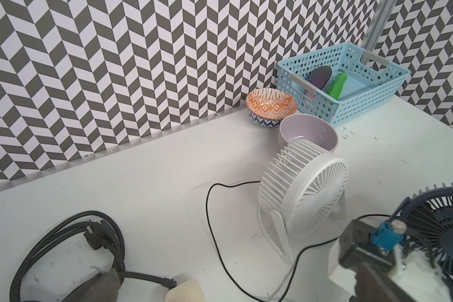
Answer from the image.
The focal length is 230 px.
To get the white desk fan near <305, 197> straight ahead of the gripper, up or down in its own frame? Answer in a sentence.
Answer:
Shift down.
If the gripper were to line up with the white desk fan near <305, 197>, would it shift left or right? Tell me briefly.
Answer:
From what I can see, right.
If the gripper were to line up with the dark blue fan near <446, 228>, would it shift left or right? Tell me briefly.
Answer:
From what I can see, right.
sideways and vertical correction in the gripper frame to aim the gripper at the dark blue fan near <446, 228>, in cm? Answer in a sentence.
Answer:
Move the gripper 30.8 centimeters to the right and 14.3 centimeters down.
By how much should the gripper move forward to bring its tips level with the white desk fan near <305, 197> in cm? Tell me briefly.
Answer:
Approximately 17.6 centimeters.
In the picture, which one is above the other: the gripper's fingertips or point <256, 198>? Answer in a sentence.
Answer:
In the picture, point <256, 198> is above the gripper's fingertips.
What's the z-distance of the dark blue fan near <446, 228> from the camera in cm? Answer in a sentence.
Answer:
It's 30.4 centimeters away.
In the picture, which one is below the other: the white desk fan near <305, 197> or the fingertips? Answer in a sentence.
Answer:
The fingertips appear below the white desk fan near <305, 197> in the picture.
